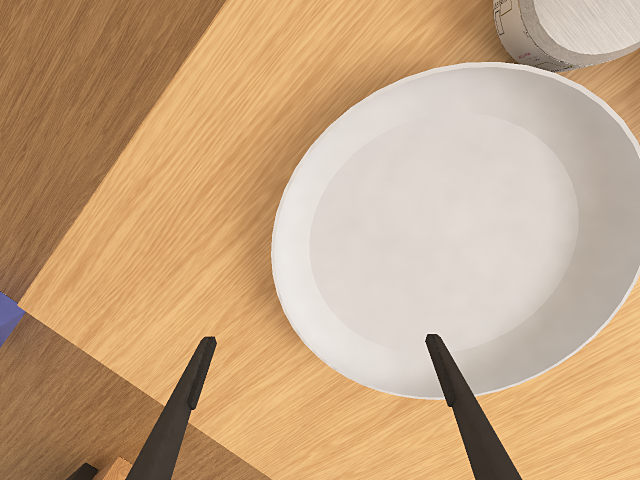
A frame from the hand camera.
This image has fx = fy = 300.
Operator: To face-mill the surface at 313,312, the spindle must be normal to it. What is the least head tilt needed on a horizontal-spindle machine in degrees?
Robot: Around 55°
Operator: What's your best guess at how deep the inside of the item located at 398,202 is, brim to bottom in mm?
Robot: Around 27 mm
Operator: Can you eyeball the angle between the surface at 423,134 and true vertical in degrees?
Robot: Around 90°
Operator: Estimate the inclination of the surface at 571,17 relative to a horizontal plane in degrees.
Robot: Around 0°
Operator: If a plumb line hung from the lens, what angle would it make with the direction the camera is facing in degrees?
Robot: Around 22°
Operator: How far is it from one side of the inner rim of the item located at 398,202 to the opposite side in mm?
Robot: Around 242 mm
